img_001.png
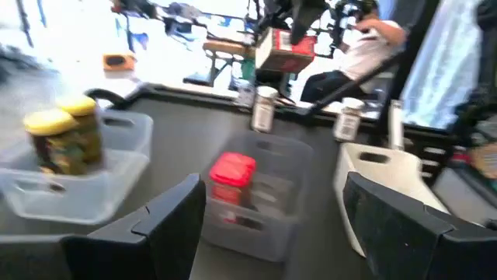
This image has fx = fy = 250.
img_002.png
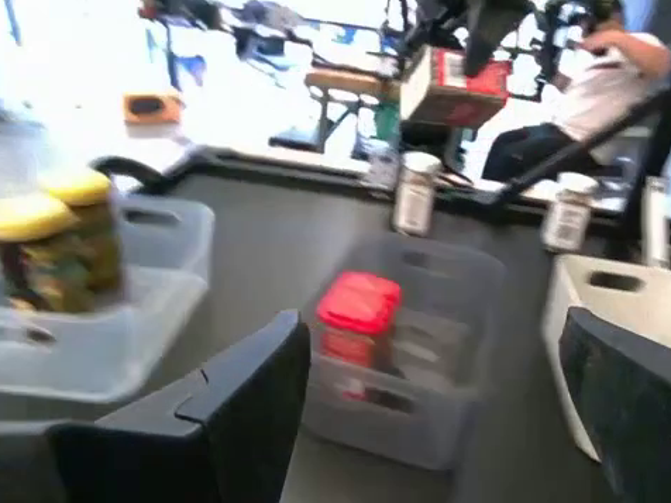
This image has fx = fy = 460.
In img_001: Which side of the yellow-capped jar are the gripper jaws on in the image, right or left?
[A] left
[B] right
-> [B] right
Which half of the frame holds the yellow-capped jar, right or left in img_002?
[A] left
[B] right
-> [A] left
